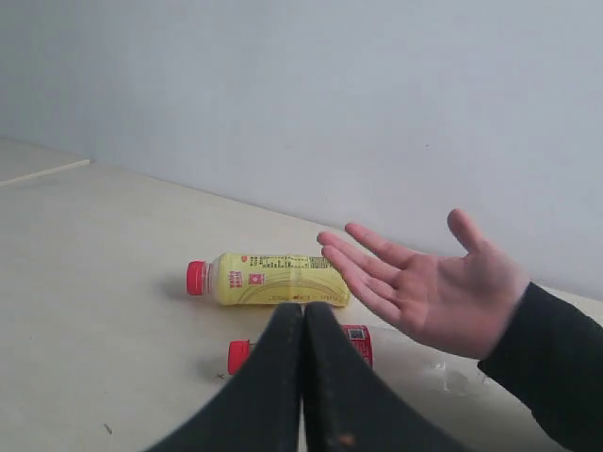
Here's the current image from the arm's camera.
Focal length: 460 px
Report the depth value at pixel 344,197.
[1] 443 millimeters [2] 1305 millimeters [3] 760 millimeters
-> 3
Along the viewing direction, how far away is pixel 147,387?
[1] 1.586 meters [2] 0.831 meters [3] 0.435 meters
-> 3
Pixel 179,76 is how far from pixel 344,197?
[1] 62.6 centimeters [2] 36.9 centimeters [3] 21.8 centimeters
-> 2
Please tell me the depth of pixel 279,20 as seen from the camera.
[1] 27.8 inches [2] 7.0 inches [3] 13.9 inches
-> 1
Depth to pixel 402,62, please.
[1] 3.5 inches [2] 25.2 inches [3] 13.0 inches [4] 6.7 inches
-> 2
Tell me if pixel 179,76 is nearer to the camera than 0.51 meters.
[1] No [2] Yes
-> 1
